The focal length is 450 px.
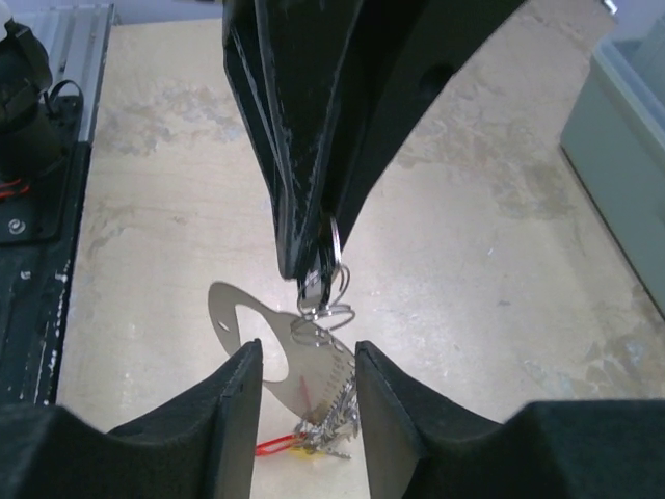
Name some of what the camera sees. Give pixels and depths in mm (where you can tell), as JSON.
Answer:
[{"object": "red tag", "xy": [273, 446], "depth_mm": 320}, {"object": "keys", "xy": [334, 424]}, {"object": "keyring", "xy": [314, 297]}]

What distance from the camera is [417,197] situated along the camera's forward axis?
1.500ft

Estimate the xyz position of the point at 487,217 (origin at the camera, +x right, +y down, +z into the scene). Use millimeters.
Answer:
(151, -31, 447)

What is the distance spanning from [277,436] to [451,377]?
0.463 ft

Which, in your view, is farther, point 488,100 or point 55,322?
point 488,100

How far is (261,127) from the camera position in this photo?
0.148 m

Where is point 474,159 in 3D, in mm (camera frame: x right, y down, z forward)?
(151, -96, 490)

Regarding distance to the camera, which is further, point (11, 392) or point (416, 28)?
point (11, 392)

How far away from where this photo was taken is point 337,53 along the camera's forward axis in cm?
9.1

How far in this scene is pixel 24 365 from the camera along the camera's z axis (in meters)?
0.337

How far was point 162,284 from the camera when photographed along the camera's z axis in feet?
1.270

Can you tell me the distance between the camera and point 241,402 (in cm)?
9.4

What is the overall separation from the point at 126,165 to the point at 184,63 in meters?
0.177

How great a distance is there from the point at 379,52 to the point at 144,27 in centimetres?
62.0

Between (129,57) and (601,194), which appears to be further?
(129,57)

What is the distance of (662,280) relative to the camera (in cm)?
38.5

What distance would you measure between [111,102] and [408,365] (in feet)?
1.441

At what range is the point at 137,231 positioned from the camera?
416mm
